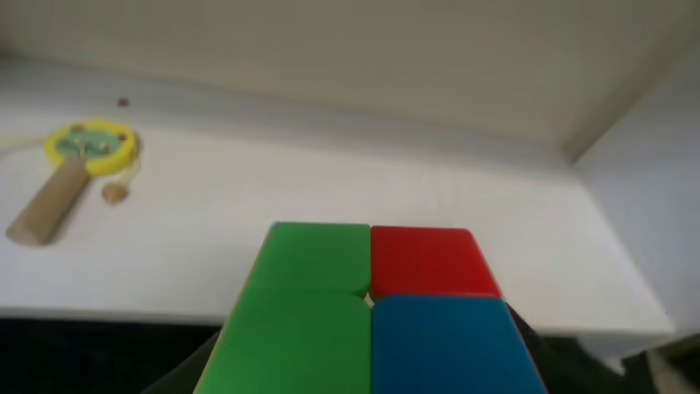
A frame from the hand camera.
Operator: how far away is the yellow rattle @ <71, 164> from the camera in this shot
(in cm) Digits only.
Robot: 22.3
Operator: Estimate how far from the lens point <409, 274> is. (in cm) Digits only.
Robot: 7.7
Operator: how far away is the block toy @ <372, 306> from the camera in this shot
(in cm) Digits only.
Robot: 7.1
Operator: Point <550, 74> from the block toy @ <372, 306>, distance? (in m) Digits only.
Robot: 0.345
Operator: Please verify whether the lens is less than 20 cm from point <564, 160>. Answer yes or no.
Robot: no
